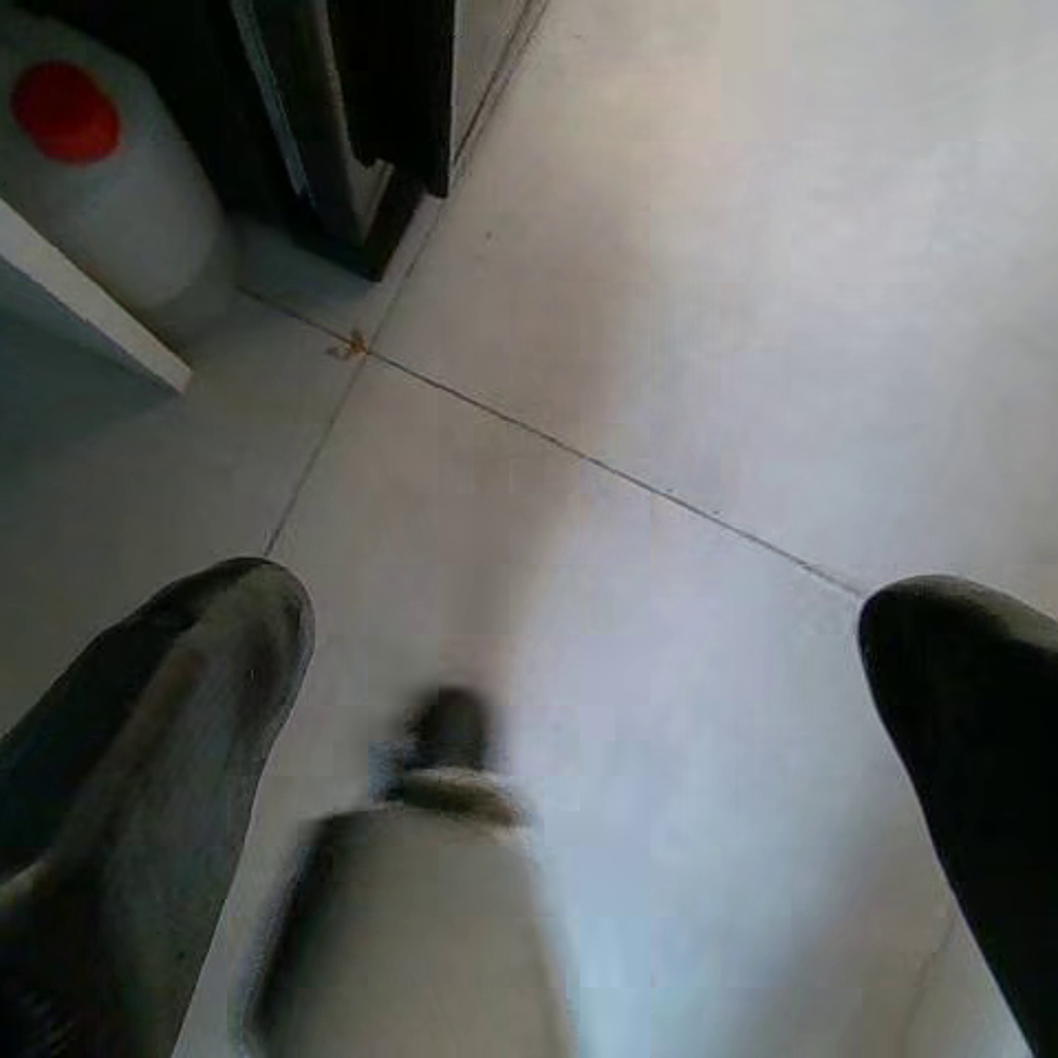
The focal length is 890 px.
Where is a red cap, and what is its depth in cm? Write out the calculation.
Pixel: (67, 111)
Edges: (31, 143), (99, 86)
Apparent size = sqrt((99 - 31)^2 + (143 - 86)^2) = 89 px
True size: about 4.3 cm
Depth = focal length * true size / apparent size = 890 * 4.3 / 89 = 43.0 cm
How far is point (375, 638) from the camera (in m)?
0.632
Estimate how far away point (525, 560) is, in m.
0.639
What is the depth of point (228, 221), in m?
0.613
